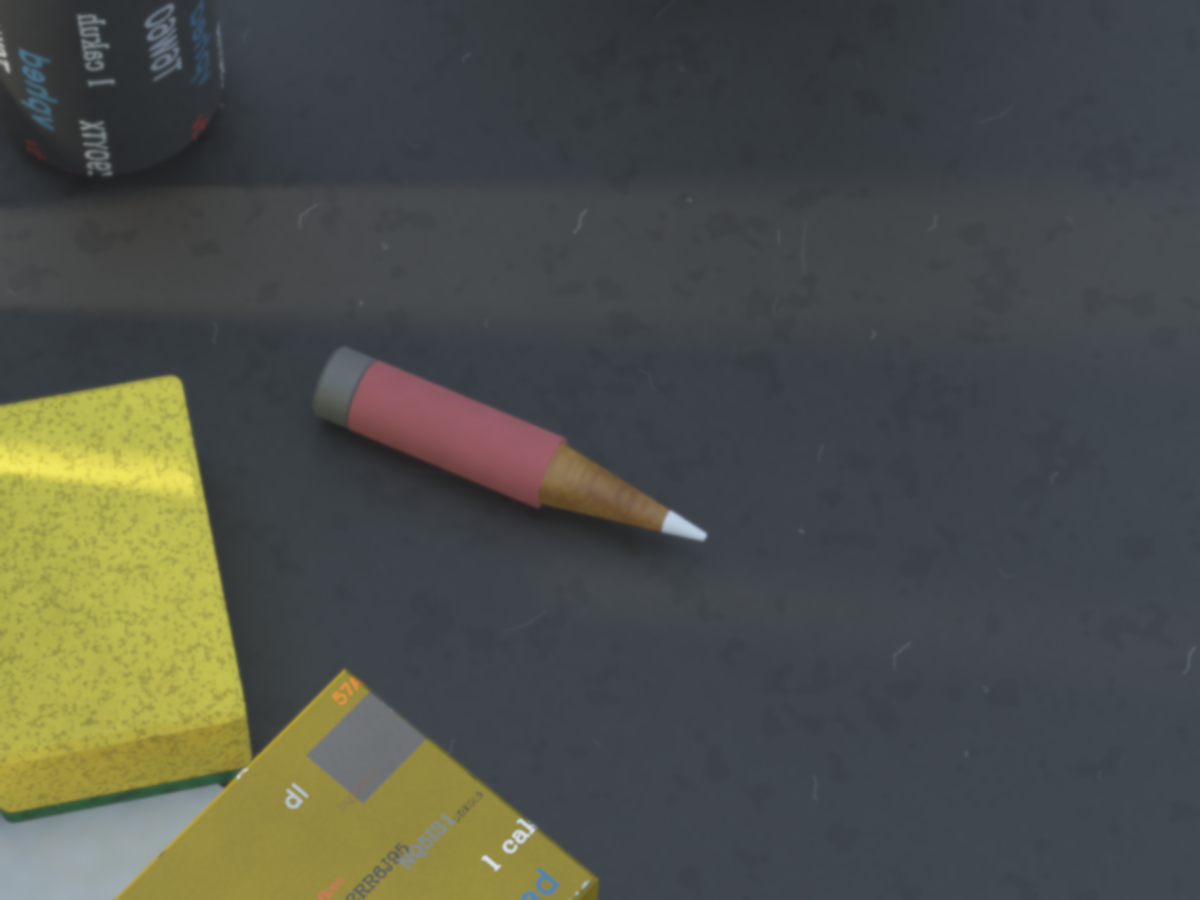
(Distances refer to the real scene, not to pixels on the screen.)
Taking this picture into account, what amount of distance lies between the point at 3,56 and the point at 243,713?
0.607 feet

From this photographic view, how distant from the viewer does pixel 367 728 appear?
2.396 ft

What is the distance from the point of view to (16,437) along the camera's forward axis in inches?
35.50

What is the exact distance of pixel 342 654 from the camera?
0.919 meters

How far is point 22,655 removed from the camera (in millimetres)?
875

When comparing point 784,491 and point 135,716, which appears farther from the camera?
point 784,491

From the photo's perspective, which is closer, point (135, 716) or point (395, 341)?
point (135, 716)

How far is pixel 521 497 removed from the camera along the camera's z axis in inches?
36.63

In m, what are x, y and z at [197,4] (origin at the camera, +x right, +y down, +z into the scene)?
(-0.100, -0.110, 0.936)

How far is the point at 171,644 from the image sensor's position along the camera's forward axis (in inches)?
34.56

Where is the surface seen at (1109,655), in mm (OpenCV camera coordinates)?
(125, 50, 925)

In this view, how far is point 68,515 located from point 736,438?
0.171 meters

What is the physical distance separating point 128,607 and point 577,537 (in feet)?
0.389

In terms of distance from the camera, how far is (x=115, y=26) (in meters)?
0.917

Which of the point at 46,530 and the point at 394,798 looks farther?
the point at 46,530

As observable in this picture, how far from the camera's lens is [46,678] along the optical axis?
0.873 metres

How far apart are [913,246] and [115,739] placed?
0.252 m
